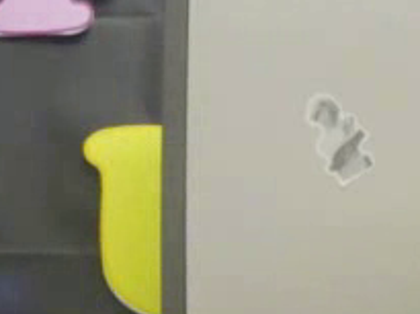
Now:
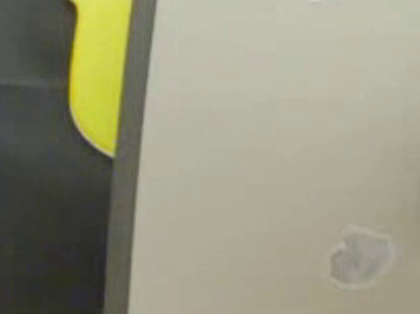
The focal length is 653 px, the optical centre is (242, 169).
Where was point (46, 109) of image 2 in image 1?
[81, 277]
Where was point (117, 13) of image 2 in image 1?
[146, 177]
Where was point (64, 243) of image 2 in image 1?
out of view
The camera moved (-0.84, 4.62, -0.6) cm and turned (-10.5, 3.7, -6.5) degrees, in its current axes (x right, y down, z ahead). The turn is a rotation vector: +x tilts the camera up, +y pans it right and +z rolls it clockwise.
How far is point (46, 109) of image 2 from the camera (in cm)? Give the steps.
Same point in image 1: (81, 277)
Lens distortion: too large to triangulate
Depth: about 65.5 cm
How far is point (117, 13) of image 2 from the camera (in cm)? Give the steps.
Same point in image 1: (146, 177)
Lens distortion: too large to triangulate
Depth: about 65.7 cm
